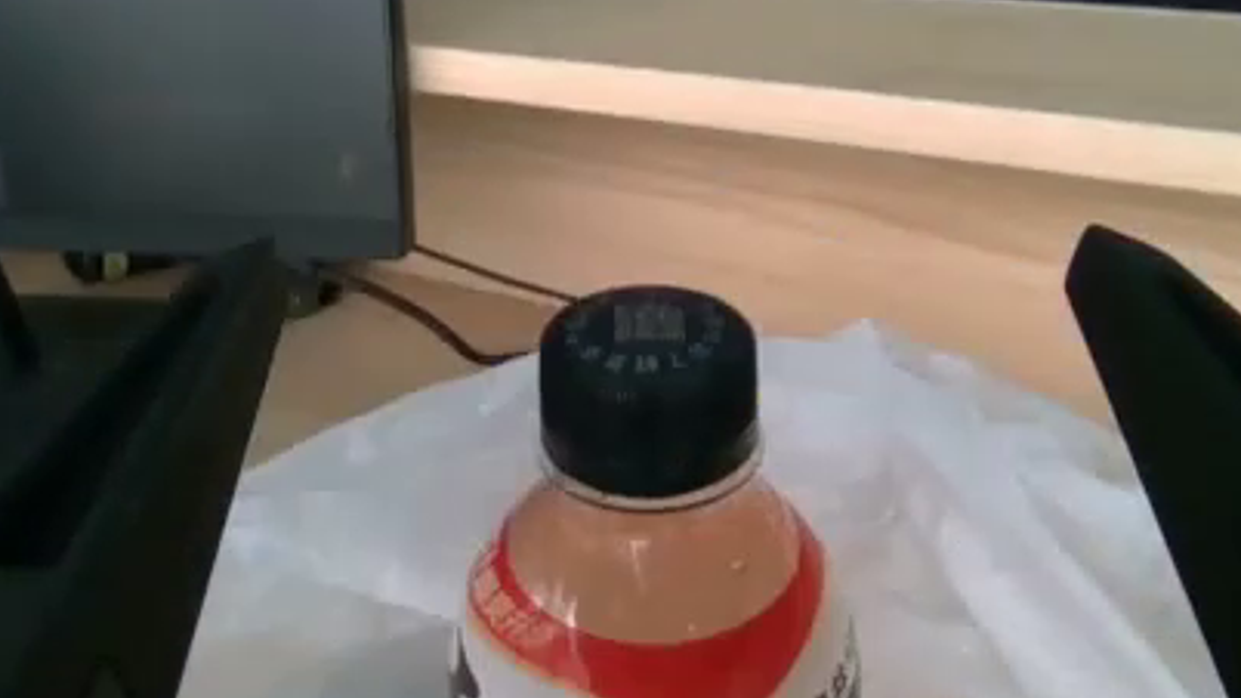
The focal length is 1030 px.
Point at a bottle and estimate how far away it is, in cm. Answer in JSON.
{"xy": [656, 585], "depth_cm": 13.6}
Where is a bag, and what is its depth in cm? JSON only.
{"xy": [1032, 554], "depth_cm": 22.8}
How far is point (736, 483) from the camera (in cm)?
13.4
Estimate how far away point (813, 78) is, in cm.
31.9
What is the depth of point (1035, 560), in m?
0.228
